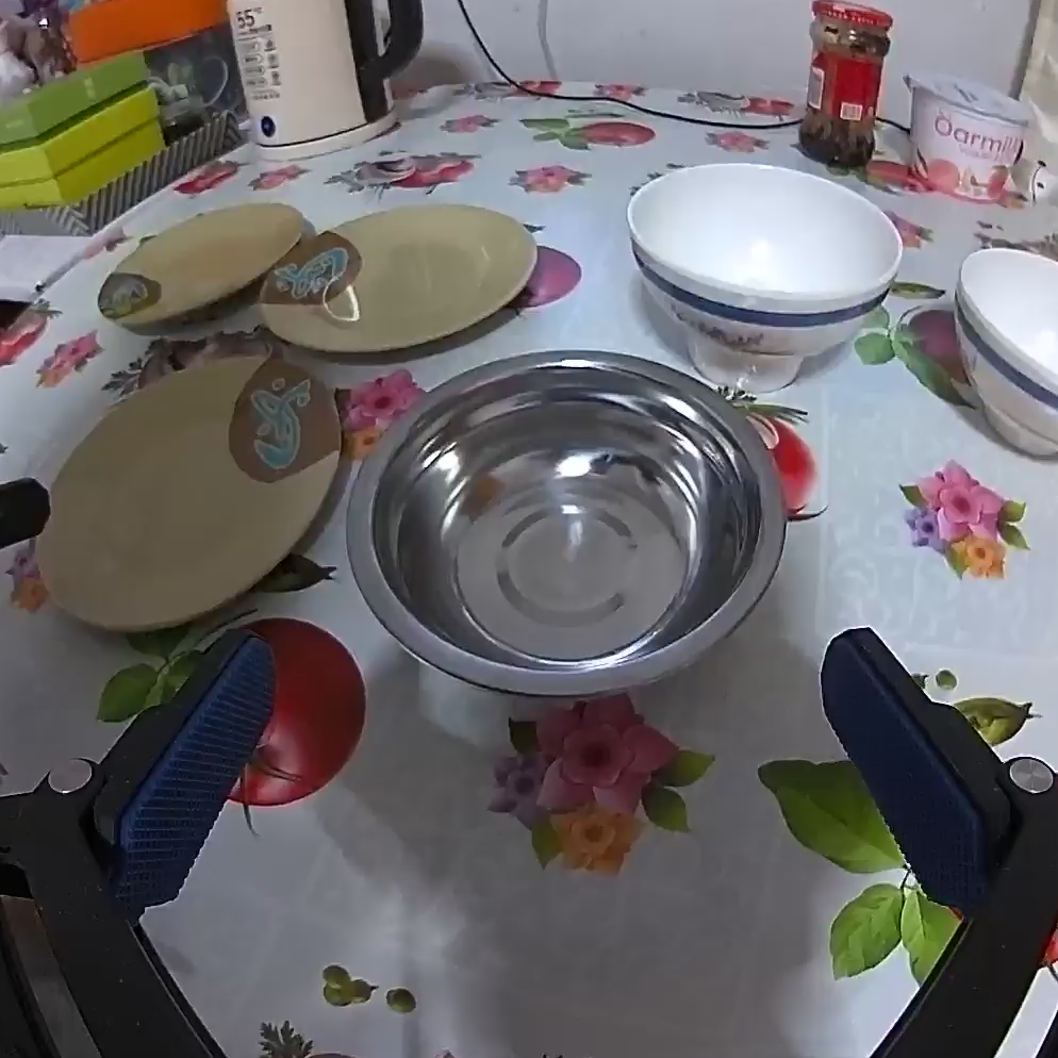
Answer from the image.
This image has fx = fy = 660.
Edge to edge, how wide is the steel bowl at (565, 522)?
12.7 centimetres
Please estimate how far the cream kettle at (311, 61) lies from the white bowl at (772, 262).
44.6 centimetres
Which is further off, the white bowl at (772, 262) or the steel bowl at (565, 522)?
The white bowl
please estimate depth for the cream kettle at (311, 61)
47.7 centimetres
